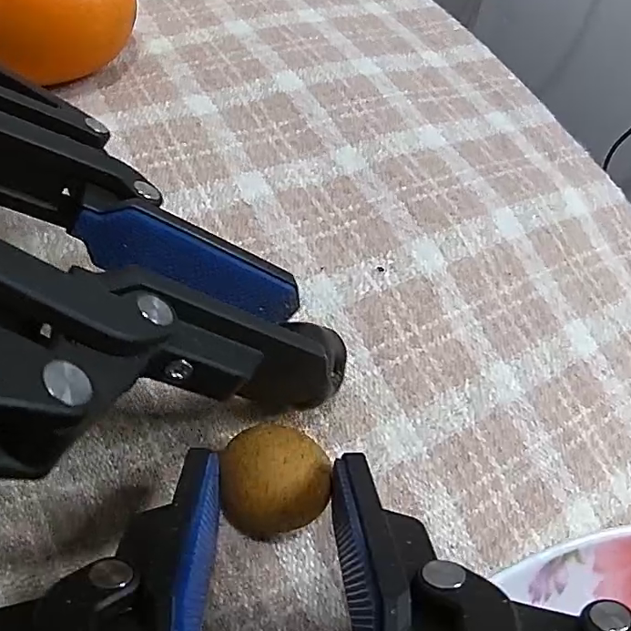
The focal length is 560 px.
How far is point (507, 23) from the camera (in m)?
0.412
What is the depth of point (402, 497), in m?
0.139
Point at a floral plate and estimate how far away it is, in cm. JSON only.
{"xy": [565, 572], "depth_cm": 10.1}
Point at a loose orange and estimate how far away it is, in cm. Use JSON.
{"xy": [48, 9], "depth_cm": 16.9}
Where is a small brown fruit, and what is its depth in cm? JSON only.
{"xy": [274, 494], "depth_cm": 11.8}
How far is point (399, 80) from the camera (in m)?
0.221
